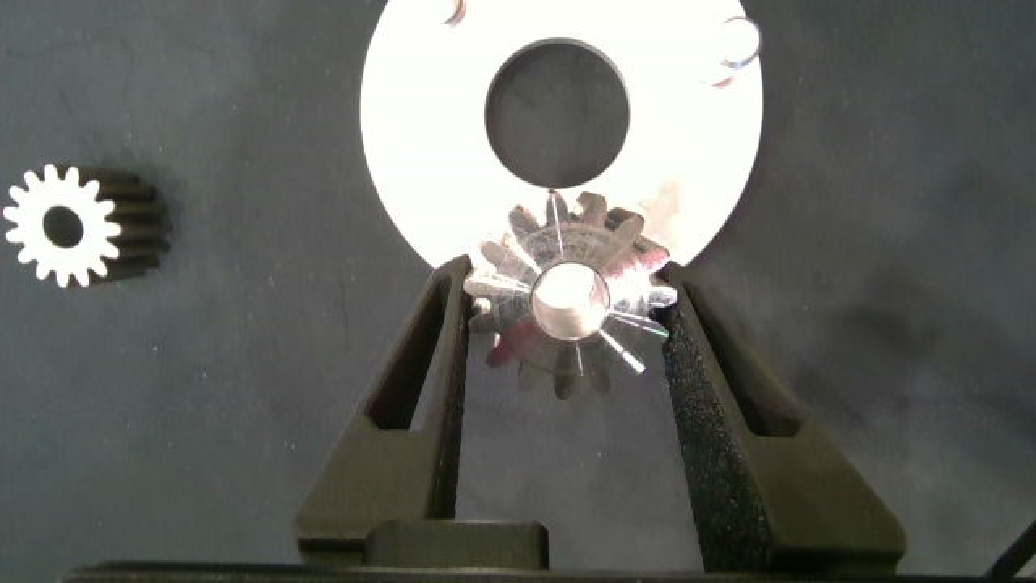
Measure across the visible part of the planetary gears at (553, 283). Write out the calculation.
True size ≈ 4.0 cm
Endpoints: (479, 246), (658, 336)
Size in pixels = √((658 - 479)² + (336 - 246)²) = 200 px
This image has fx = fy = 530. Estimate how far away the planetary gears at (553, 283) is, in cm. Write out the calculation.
Depth = focal length × true size / size in pixels = 530 × 4.0 / 200 = 10.6 cm
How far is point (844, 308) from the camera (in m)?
0.194
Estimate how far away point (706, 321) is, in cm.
10.0
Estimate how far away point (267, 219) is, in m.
0.198
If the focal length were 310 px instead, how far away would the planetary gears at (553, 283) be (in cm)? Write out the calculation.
Depth = focal length × true size / size in pixels = 310 × 4.0 / 200 = 6.2 cm
